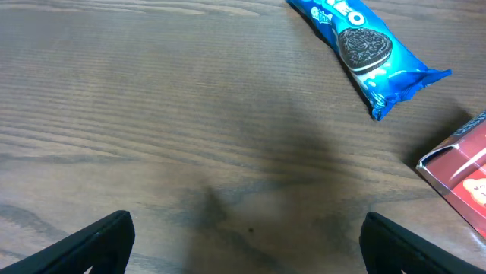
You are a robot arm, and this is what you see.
- Measuring in pixels up from the bottom edge of the photo, is the blue Oreo packet seen at (390, 74) at a greater height than the red packet seen at (451, 167)?
- Yes
- Would pulling the red packet seen at (451, 167) to the right bring it closer to the centre of the photo?
- No
